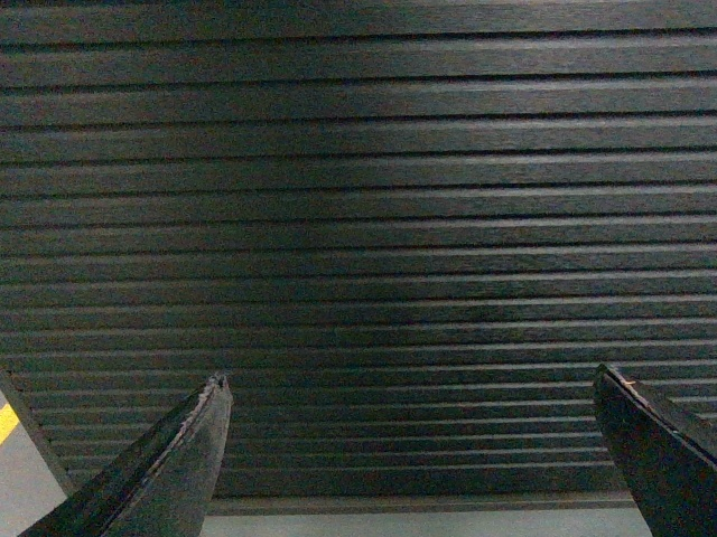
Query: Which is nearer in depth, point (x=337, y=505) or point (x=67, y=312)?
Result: Point (x=67, y=312).
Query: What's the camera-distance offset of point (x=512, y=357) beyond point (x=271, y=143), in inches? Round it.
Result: About 3 inches.
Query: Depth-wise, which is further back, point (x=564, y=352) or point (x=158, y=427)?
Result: Point (x=564, y=352).
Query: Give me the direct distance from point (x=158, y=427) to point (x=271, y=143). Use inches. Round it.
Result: About 9 inches.
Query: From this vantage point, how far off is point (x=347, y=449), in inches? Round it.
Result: About 16 inches.
